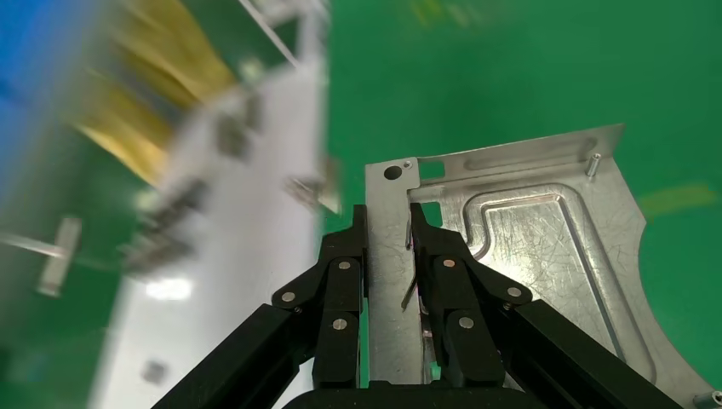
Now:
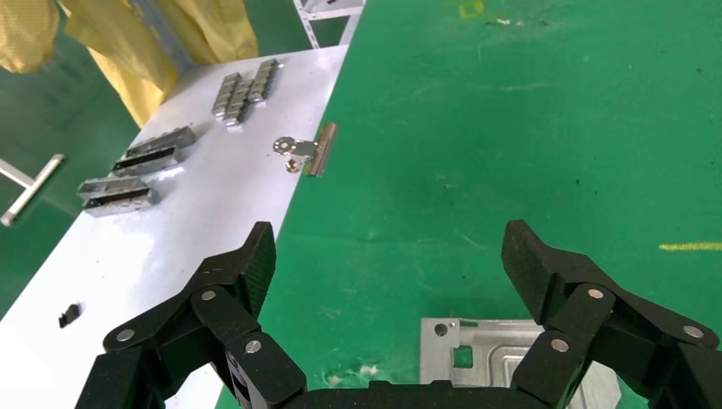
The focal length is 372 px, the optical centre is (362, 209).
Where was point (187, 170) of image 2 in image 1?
[210, 220]
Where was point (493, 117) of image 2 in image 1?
[479, 117]
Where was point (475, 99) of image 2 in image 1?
[458, 102]
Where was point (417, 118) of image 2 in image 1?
[410, 133]
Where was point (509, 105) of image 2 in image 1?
[490, 101]
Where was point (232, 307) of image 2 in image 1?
on the gripper
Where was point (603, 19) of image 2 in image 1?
out of view
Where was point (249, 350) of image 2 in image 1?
on the gripper
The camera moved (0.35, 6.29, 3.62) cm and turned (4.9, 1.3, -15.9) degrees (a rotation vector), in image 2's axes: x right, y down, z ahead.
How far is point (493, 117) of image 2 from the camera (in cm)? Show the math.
Same point in image 1: (479, 117)
Lens distortion: small
Corrected for the turn = (479, 117) rotated by (-4.9, -1.3, 15.9) degrees = (484, 184)
Parallax in y = 184 − 117 = 67 px
Pixels from centre = 184 − 209 = -25 px
Depth = (focal length × move down − pixels from centre × move ahead) / parallax = (372 × 6.29 − (-25) × 3.62) / 67 = (2339.88 − (-90.5)) / 67 = 2430.38 / 67 = 36.3 cm
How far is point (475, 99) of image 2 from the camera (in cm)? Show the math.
Same point in image 1: (458, 102)
Lens distortion: small
Corrected for the turn = (458, 102) rotated by (-4.9, -1.3, 15.9) degrees = (468, 164)
Parallax in y = 164 − 99 = 65 px
Pixels from centre = 164 − 209 = -45 px
Depth = (focal length × move down − pixels from centre × move ahead) / parallax = (372 × 6.29 − (-45) × 3.62) / 65 = (2339.88 − (-162.9)) / 65 = 2502.78 / 65 = 38.5 cm
